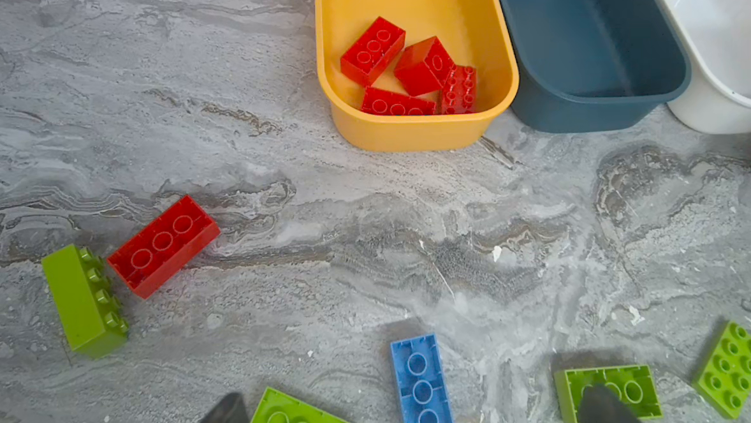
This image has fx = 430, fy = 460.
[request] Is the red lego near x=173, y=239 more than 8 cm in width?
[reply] No.
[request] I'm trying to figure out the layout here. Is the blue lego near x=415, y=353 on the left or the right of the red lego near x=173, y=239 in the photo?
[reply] right
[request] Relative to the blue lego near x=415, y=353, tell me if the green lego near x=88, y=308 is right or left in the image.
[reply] left
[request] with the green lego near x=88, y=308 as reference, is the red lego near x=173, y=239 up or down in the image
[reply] up
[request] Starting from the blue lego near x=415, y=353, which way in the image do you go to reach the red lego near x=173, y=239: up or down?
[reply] up
